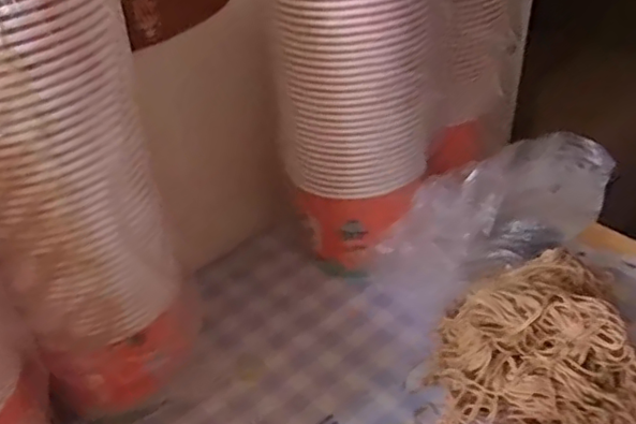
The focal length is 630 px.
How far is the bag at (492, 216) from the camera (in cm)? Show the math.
Opposite edges: (370, 286), (604, 149)
Real size ≈ 31.6 cm
Apparent size = √((604 − 370)² + (286 − 149)²) = 271 px
Distance from the camera = focal length × real size ÷ apparent size = 630 × 31.6 ÷ 271 = 73.5 cm
